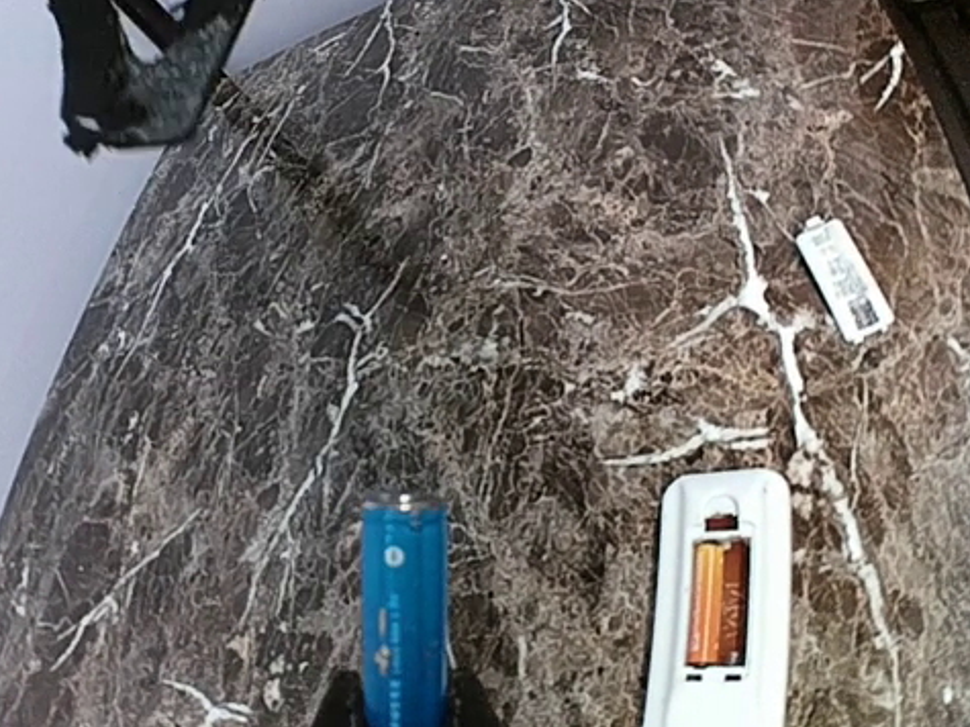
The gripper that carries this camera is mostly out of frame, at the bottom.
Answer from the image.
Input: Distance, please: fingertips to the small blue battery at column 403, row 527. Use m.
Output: I estimate 0.034 m.
